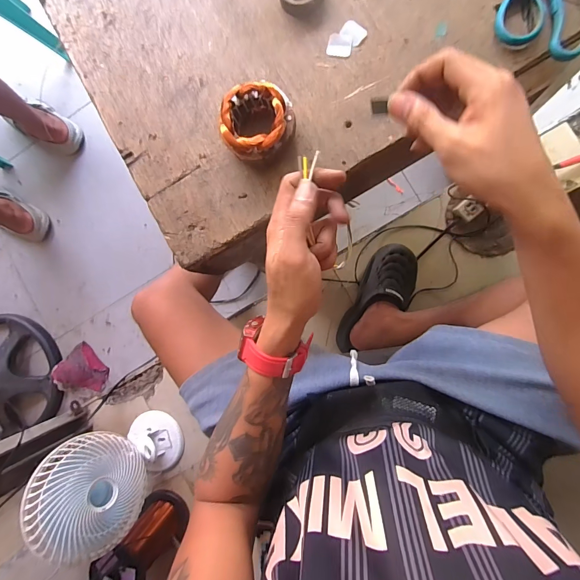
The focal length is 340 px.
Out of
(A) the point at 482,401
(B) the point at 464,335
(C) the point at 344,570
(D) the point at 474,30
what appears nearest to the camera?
(C) the point at 344,570

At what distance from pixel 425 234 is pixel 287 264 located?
640mm

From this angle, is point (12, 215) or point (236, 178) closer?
point (236, 178)

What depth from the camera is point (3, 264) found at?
119.0cm

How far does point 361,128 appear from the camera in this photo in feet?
1.164

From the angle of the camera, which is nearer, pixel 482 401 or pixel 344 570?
pixel 344 570

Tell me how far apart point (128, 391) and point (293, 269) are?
2.891 ft

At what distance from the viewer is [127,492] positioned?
0.694 metres

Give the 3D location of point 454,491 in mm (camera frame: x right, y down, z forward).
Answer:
(141, 173, 296)

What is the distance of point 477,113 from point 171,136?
0.996 ft

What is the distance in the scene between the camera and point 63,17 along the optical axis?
1.319ft

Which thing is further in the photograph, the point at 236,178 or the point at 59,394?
the point at 59,394

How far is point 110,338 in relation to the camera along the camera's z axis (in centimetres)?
113.6

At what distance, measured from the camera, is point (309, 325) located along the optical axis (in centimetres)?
85.2

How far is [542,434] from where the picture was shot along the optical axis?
16.15 inches

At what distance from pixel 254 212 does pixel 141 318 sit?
31.9cm

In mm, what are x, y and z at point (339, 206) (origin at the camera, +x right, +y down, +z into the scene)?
(42, -72, 297)

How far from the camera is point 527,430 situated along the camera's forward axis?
0.422 metres

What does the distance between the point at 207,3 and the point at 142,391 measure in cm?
87.8

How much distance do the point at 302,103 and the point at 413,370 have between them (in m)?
0.360

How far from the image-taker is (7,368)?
114.4 cm

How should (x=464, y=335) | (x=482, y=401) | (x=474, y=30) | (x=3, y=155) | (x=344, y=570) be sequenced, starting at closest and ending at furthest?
1. (x=344, y=570)
2. (x=474, y=30)
3. (x=482, y=401)
4. (x=464, y=335)
5. (x=3, y=155)

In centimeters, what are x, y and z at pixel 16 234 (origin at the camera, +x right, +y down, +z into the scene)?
(-88.5, -18.0, 110.9)
